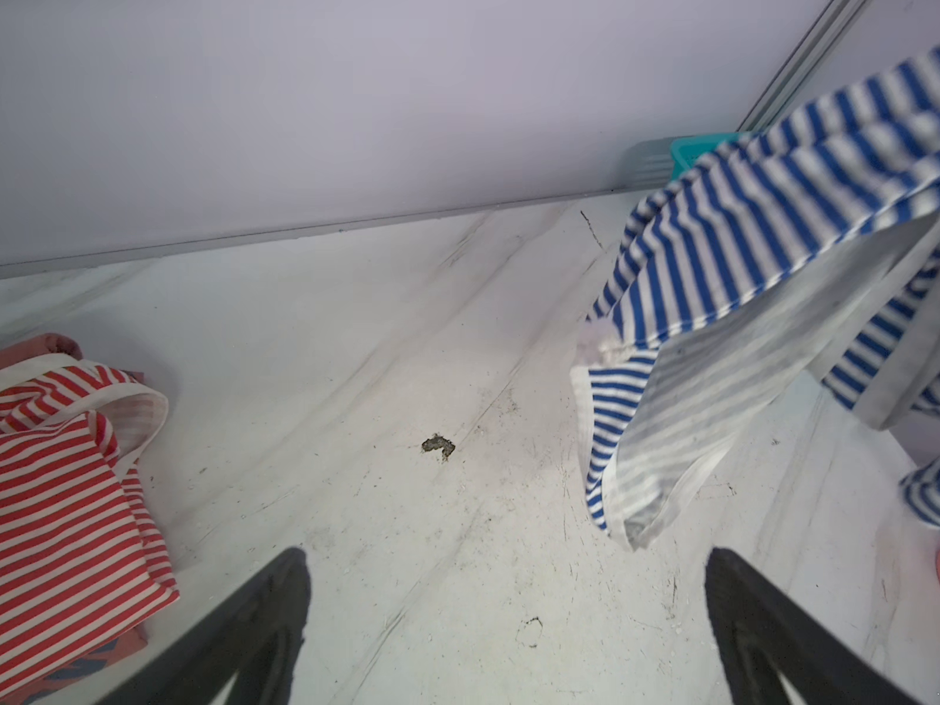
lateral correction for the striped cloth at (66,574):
Left
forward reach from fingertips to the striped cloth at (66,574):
9.9 cm
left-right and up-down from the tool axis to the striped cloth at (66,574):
26.9 cm to the left, then 13.4 cm down
